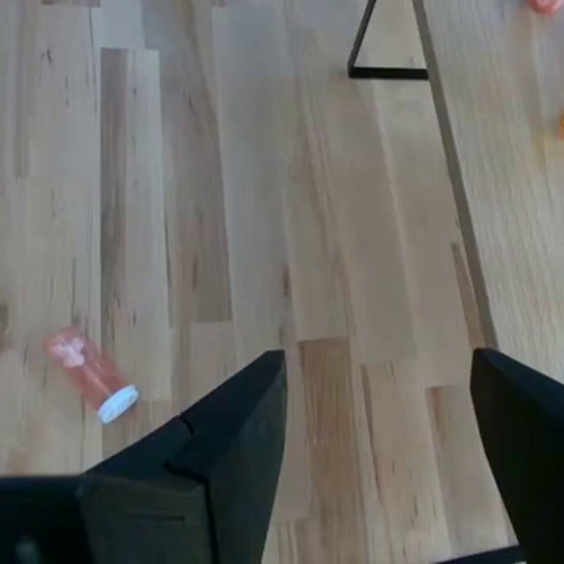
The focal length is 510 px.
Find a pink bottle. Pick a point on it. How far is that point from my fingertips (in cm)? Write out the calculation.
Where the fingertips would meet: at (387, 369), depth: about 10.9 cm
Pink bottle: at (90, 373), depth: about 33.0 cm
Forward = object depth - fingertip depth = 33.0 - 10.9 = 22.1 cm
Right of the fingertips: about -17.3 cm
Down from the fingertips: about 4.1 cm
Distance = sqrt(forward^2 + right^2 + down^2) = sqrt(22.1^2 + (-17.3)^2 + 4.1^2) = 28.4 cm
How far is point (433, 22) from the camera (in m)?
0.289
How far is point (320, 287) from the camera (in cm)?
38.3
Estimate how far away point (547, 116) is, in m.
0.288
